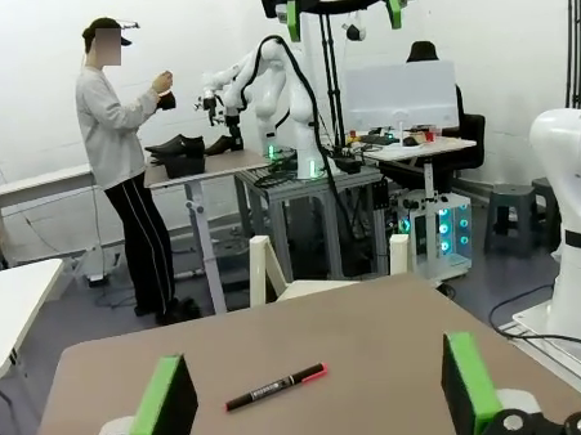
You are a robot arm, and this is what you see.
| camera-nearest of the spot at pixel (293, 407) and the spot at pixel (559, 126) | The spot at pixel (293, 407). |
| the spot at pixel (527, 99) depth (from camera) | 3.04 m. |
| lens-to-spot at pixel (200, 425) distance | 0.48 m. |
